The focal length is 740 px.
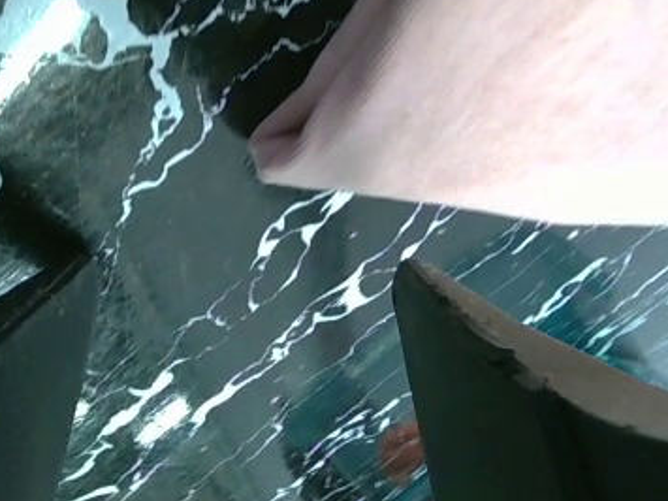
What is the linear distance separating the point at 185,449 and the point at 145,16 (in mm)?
176

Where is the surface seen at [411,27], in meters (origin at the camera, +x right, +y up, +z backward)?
(0.013, 0.037, -0.121)

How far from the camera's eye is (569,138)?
6.64 inches

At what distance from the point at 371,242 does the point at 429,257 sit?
3.7cm

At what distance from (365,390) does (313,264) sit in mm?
119

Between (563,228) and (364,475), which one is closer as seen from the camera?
(563,228)

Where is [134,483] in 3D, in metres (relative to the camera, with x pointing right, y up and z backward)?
(-0.068, -0.078, -0.249)

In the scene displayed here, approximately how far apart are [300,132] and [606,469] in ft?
0.276

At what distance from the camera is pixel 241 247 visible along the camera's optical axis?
17.4 cm

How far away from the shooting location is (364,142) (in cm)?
13.6

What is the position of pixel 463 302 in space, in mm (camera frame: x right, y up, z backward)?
(20, -8, -122)

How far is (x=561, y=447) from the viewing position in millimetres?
77

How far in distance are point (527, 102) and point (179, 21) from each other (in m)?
0.074

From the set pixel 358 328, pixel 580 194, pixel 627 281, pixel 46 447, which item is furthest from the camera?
pixel 627 281

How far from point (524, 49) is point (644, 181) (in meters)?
0.084

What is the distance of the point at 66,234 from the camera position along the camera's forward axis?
5.37 inches

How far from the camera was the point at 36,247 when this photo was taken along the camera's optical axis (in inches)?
5.29

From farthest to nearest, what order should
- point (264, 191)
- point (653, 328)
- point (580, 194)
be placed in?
point (653, 328) → point (580, 194) → point (264, 191)

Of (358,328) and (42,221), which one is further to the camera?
(358,328)

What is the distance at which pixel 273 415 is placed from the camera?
0.271 m

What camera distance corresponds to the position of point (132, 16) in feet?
0.352

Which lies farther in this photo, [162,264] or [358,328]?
[358,328]

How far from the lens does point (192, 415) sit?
0.760 ft
